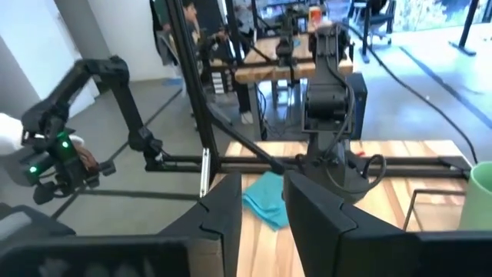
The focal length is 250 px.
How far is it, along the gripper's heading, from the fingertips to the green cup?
203 mm
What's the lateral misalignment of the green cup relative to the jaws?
right by 329 mm
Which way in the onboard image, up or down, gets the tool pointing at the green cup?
down
